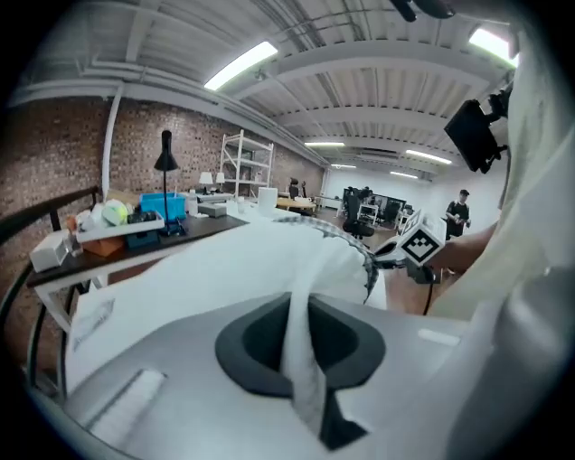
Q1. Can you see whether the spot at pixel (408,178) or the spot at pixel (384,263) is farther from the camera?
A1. the spot at pixel (408,178)

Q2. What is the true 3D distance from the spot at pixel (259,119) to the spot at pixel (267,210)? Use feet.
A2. about 9.8 feet

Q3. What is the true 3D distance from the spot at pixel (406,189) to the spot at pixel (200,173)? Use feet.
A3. about 22.8 feet

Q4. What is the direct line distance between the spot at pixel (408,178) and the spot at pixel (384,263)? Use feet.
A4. about 21.3 feet

